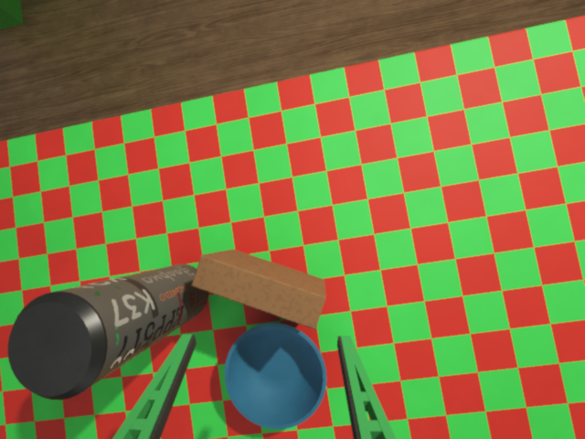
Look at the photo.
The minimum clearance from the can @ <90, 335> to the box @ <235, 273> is 2 centimeters.
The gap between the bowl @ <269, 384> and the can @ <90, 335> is 4 centimeters.
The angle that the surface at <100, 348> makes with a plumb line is 45°.
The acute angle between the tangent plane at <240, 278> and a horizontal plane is 0°.
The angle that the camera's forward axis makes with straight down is 6°.
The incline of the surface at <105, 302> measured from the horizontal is 90°.
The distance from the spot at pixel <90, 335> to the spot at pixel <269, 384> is 17 centimeters.
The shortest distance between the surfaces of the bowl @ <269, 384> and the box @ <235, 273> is 2 centimeters.
